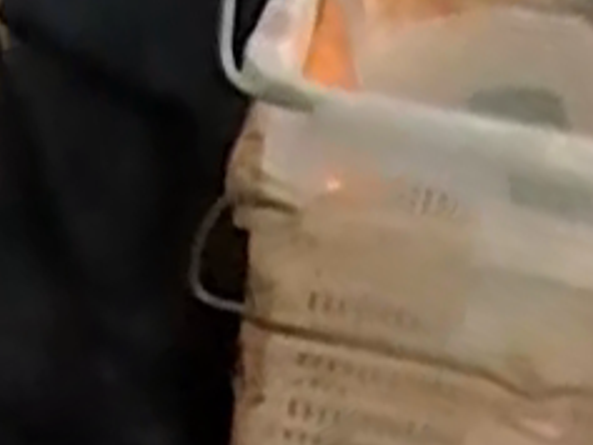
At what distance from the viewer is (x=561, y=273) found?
110.4 centimetres

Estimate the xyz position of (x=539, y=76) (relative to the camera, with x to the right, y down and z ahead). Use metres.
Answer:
(0.195, -0.117, 1.391)

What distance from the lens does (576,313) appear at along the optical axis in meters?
1.113

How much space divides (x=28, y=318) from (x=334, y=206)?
0.834 ft

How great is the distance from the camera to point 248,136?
1163 mm

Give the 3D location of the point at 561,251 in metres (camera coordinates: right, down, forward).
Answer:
(0.170, 0.019, 1.104)

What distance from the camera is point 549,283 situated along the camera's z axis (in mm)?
1105

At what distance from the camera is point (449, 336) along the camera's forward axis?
113.6 centimetres

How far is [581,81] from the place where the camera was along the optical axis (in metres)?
1.402

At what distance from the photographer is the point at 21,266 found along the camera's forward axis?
3.944ft

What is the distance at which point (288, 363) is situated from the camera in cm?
116.7

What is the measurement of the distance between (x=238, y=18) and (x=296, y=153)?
0.104 meters

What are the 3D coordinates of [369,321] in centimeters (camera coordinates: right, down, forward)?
(4.8, 6.6, 114.6)

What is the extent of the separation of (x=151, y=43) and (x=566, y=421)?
39.6 centimetres

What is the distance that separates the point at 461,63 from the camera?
1.399 m

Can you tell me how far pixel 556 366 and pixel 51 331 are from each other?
0.369 m
